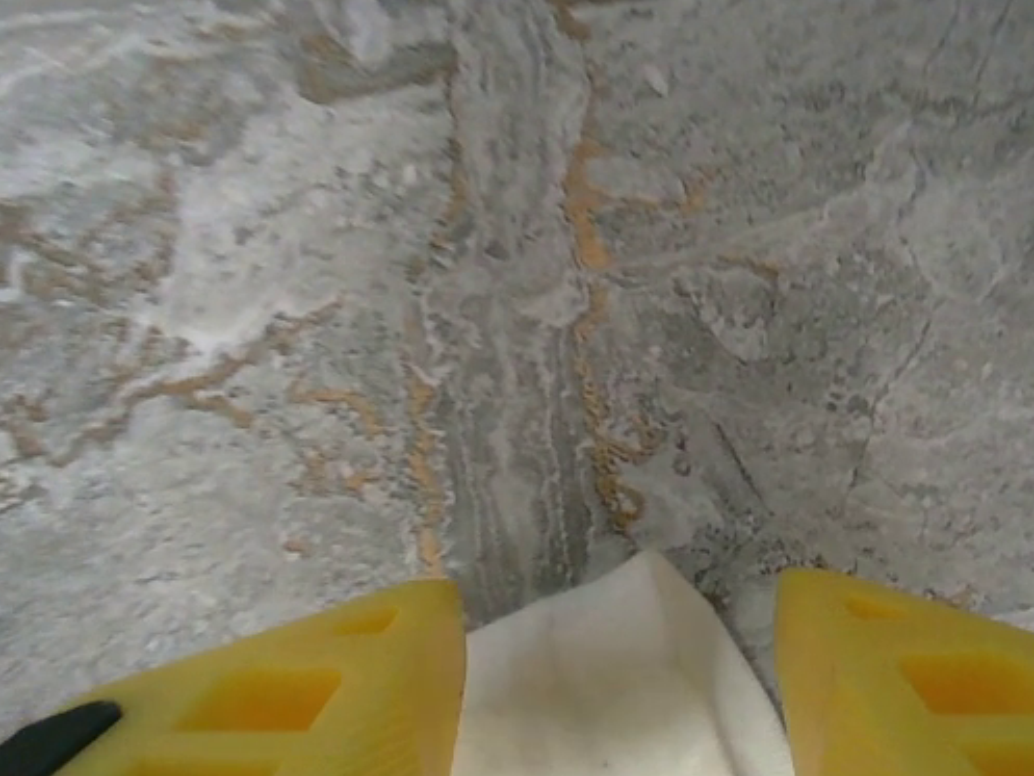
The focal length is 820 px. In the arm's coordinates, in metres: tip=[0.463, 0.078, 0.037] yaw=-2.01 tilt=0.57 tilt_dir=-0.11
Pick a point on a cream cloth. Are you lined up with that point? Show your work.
Cream cloth: pixel (614, 691)
Where the gripper would land: (638, 587)
Error right in the picture ≈ -0.003 m
Error up in the picture ≈ -0.014 m
Picture right, in the arm's axes = (cos(yaw), sin(yaw)) = (cos(-2.01), sin(-2.01)) = (-0.425, -0.905)
Picture up, in the arm's axes = (-sin(yaw), cos(yaw)) = (0.905, -0.425)
Move = error right × picture right + error up × picture up = -0.003 × (-0.425, -0.905) + (-0.014) × (0.905, -0.425) = (-0.011, 0.009) m
Goal = tip + move = (0.463, 0.078) + (-0.011, 0.009) = (0.452, 0.087) m
Length of the move = √((-0.011)² + 0.009²) = 0.014 m
Lined up (within 0.02 m)? 0.014 < 0.02, so yes
